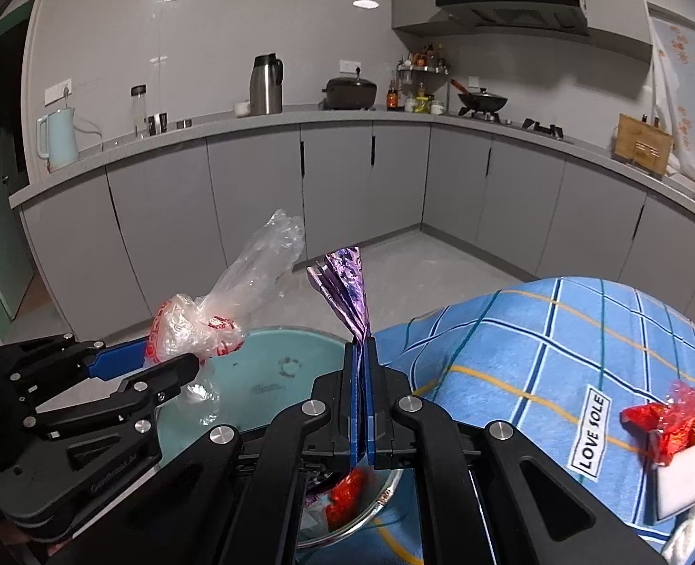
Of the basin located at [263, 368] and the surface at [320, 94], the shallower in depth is the basin located at [263, 368].
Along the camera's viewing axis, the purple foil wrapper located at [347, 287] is thirteen centimetres out.
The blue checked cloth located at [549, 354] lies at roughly twenty-four centimetres from the camera.
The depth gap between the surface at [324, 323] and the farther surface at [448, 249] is fifty-two centimetres.
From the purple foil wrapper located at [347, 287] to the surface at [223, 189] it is one hundred seven centimetres.
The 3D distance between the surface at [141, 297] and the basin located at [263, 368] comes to one hundred centimetres.
